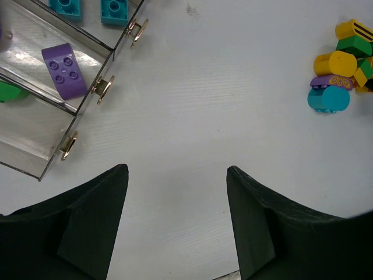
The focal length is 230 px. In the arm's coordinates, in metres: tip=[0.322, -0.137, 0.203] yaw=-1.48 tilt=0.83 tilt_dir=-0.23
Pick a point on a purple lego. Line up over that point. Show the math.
Purple lego: pixel (64, 71)
Where the gripper would land: (137, 142)
Gap right in the image ≈ -0.086 m
Gap up in the image ≈ 0.087 m
Image right, in the arm's axes = (cos(yaw), sin(yaw)) = (cos(-1.48), sin(-1.48)) = (0.091, -0.996)
Image up, in the arm's axes = (-sin(yaw), cos(yaw)) = (0.996, 0.091)
Move = gap right × image right + gap up × image up = -0.086 × (0.091, -0.996) + 0.087 × (0.996, 0.091) = (0.079, 0.094) m
Goal = tip + move = (0.322, -0.137) + (0.079, 0.094) = (0.401, -0.043) m
Distance to move = √(0.079² + 0.094²) = 0.123 m
Lined up to begin with (within 0.02 m)? 0.123 ≥ 0.02, so no
